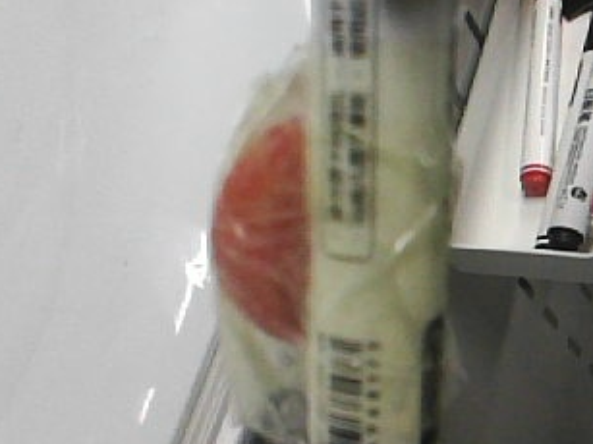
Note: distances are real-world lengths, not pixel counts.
Query: distance from the spot at (18, 190) to the spot at (53, 294)?
Result: 29 mm
Query: What's the range from the camera to the spot at (53, 294)?
Result: 249 mm
Query: If I'm looking through this camera, how far away is the spot at (18, 190)?
Result: 255 mm
Query: What's the depth to the spot at (576, 277)?
Result: 402 mm
Query: Give me the range from the camera to the spot at (443, 392).
Result: 90 mm
Query: the spot at (362, 304) vs the spot at (495, 336), which is further away
Result: the spot at (495, 336)
Query: Is the spot at (539, 64) nearer than 1200 mm to the camera or not? Return a boolean.
Result: true
